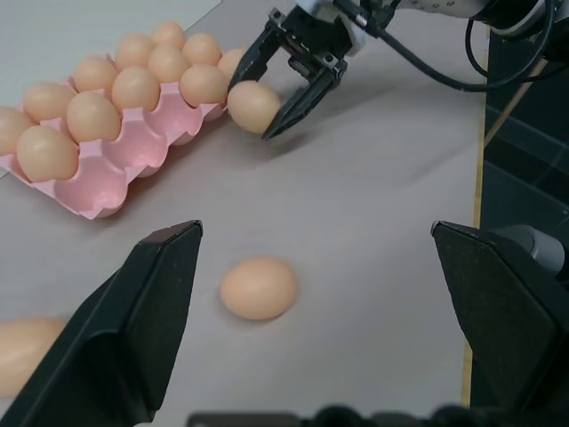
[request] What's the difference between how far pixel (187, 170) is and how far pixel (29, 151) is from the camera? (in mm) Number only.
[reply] 57
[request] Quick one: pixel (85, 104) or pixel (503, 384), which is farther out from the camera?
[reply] pixel (85, 104)
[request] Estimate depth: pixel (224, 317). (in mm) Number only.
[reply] 226
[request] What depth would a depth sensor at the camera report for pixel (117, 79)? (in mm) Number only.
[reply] 293
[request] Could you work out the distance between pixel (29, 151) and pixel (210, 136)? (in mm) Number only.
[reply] 143
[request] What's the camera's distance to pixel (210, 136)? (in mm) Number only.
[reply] 330
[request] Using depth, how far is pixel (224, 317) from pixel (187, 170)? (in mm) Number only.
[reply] 137
